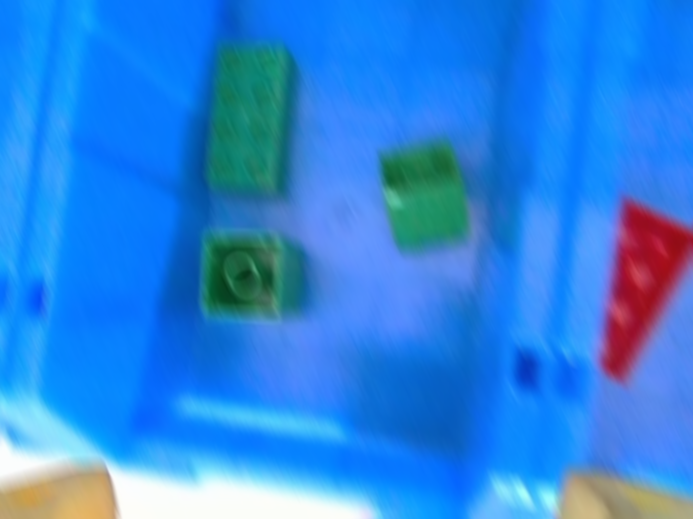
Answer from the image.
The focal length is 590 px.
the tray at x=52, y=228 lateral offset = 3 in to the left
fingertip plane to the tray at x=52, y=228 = 4 in
